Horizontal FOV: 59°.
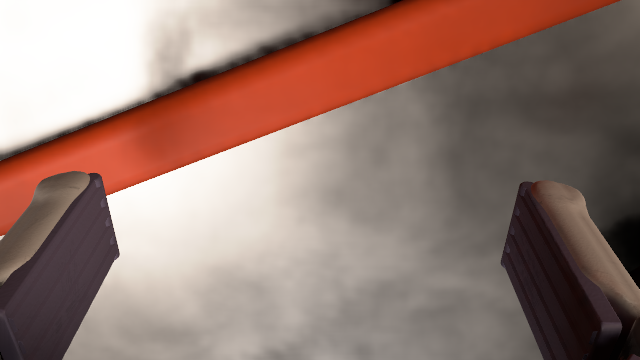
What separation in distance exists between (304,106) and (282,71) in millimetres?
12

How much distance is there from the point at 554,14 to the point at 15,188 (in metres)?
0.16

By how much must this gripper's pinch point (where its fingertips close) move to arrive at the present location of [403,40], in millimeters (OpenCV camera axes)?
(25, -46, 13)

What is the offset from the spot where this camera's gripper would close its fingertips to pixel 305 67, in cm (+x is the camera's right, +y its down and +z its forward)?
(-0.1, -3.9, 1.5)

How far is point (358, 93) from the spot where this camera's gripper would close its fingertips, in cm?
4.2

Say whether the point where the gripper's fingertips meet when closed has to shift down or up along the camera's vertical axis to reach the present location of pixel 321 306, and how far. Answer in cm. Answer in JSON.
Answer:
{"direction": "down", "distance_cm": 4.0}

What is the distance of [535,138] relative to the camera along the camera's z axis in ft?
0.60

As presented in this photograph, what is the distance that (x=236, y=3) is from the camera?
152 millimetres

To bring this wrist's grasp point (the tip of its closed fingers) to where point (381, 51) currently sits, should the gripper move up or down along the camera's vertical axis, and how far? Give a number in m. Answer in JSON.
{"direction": "up", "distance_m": 0.044}

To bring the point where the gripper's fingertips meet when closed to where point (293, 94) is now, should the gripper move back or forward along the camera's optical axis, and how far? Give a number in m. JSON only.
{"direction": "forward", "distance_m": 0.019}

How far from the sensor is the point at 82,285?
0.12 metres

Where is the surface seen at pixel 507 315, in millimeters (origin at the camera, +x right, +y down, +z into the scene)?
(77, 56, 231)

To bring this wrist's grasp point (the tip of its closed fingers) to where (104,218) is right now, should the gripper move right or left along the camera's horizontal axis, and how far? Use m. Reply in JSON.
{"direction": "left", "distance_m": 0.048}

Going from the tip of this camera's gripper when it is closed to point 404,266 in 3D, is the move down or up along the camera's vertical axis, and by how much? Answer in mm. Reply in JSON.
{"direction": "down", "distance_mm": 23}

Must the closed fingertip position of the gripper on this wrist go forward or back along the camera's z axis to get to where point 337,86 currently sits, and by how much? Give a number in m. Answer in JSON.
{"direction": "forward", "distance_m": 0.019}

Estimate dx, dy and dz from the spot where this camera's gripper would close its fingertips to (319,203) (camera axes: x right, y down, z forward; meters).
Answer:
(0.002, -0.001, 0.055)

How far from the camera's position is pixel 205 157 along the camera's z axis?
16.6cm

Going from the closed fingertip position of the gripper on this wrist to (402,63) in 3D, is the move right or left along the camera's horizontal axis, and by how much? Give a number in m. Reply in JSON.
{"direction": "right", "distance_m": 0.025}

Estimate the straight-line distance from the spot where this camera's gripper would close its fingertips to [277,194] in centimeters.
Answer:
5.3
